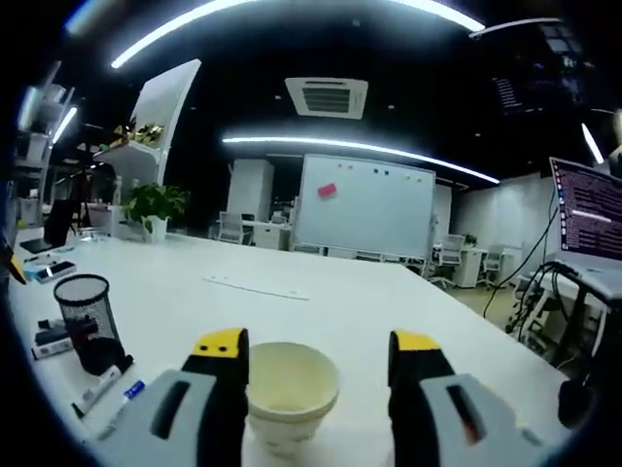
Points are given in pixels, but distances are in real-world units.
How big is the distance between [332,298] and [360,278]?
0.246 meters

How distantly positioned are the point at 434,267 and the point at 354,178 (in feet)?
10.623

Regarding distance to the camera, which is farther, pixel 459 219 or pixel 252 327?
pixel 459 219

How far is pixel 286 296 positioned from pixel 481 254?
422.2 cm

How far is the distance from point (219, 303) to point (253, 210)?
5.658 meters

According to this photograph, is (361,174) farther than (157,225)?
Yes

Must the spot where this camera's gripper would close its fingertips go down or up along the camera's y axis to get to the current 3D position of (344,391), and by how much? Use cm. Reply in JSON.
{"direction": "down", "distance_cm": 12.7}

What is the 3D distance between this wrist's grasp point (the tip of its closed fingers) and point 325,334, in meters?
0.225

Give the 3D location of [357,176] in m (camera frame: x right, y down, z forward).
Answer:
(0.236, -0.364, 1.255)

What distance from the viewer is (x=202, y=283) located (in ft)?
1.481

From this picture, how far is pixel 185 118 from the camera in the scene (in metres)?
2.805

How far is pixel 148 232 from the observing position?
73.8 cm

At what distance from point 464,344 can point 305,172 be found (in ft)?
4.069

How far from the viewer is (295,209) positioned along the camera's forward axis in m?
1.311

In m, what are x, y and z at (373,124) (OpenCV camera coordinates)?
(0.909, -1.865, 3.043)

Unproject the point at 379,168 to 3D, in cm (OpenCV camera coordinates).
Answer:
(38.3, -41.9, 123.8)

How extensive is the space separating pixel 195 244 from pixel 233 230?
8.047 feet

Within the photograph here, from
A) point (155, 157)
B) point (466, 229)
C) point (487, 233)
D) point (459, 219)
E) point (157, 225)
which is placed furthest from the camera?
point (459, 219)

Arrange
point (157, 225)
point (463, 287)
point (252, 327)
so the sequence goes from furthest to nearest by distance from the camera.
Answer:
point (463, 287), point (157, 225), point (252, 327)

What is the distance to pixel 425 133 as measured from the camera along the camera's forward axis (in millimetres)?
2949

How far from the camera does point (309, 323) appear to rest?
13.91 inches

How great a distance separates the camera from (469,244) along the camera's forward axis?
3524 mm

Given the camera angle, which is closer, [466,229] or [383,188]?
[383,188]

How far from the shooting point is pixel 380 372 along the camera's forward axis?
0.221 metres

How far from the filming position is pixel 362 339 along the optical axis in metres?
0.310

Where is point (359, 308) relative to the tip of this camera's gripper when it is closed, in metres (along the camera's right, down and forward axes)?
(0.078, 0.116, 0.315)

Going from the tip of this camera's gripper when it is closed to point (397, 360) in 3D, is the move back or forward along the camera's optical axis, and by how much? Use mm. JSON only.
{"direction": "back", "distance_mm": 55}
